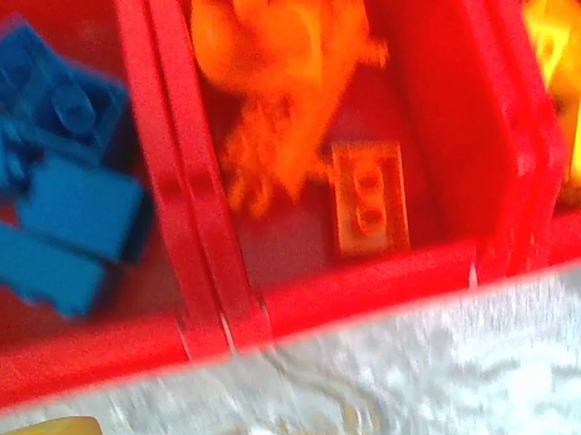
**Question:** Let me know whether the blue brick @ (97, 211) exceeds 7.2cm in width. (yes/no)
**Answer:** no

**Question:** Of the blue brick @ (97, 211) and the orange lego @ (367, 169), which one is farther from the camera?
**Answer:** the orange lego

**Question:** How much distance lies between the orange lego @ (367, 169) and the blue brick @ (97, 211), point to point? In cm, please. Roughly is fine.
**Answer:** roughly 11cm

